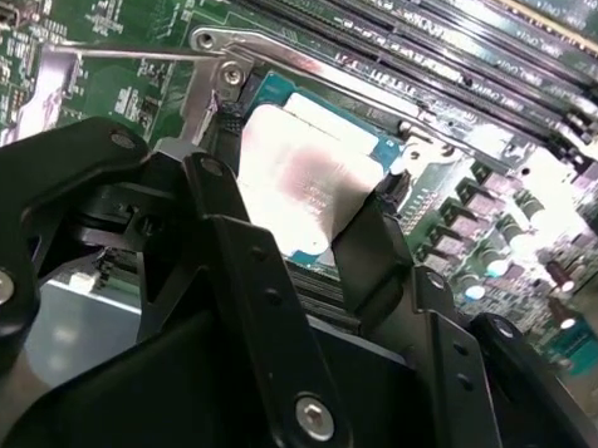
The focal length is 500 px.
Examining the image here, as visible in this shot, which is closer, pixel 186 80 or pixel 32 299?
pixel 32 299

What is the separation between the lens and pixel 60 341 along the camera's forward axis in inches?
7.44

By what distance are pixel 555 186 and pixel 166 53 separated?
0.495 ft

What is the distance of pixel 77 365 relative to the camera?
7.27 inches

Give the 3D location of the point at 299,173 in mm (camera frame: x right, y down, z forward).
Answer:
(0, -15, 146)

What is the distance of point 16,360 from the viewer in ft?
0.208

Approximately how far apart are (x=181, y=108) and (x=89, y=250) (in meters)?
0.085

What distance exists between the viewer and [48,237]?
3.45 inches

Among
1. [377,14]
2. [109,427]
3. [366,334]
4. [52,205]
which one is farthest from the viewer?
[377,14]

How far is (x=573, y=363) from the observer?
0.240m

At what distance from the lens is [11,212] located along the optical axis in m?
0.070

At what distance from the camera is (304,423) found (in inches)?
2.40

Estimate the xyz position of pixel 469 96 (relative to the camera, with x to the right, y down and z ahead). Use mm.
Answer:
(57, -43, 170)

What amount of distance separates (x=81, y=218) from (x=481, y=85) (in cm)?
13.6

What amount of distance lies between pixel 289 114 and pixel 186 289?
0.065m

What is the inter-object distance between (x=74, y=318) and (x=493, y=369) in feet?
0.531

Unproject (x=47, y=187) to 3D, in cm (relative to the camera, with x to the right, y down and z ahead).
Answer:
(-4.1, -0.6, 7.9)

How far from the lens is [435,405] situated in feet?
0.258

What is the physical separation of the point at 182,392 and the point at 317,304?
0.161 meters

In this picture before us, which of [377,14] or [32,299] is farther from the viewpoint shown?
[377,14]

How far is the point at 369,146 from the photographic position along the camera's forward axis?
0.473 ft

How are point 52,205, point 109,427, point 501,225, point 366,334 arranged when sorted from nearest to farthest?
point 109,427, point 52,205, point 366,334, point 501,225
